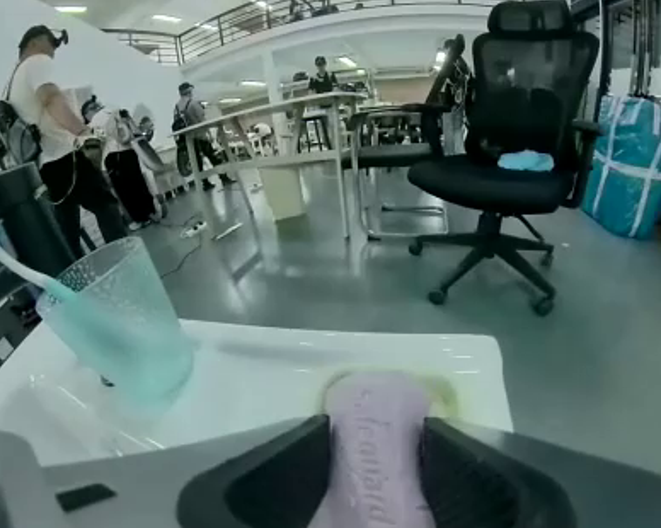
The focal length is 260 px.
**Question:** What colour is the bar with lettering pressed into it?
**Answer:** The bar is a pale pinkish purple.

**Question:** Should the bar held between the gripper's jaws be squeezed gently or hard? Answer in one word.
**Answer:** Gently

**Question:** Camera distance of the office chair @ (513, 99) in centimetres? Leave out the unit.
**Answer:** 75.8

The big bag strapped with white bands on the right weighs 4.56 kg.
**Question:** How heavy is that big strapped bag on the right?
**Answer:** 4.56 kg

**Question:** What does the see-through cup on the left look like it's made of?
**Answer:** Translucent plastic

